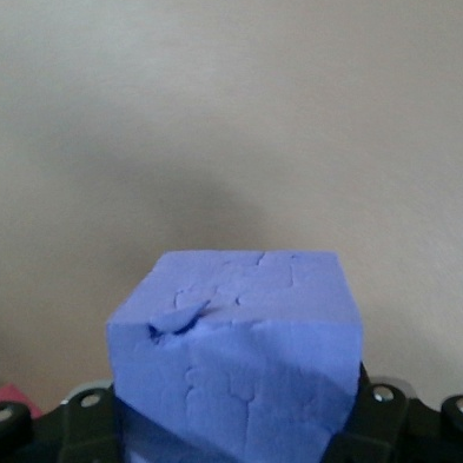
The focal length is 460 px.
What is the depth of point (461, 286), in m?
0.260
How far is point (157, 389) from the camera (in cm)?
10.9
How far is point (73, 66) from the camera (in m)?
0.299
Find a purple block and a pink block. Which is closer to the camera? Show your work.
Purple block: at (236, 344), depth ≈ 10.5 cm
Pink block: at (8, 392), depth ≈ 28.3 cm
Depths: 10.5 < 28.3
Closer to the camera: purple block
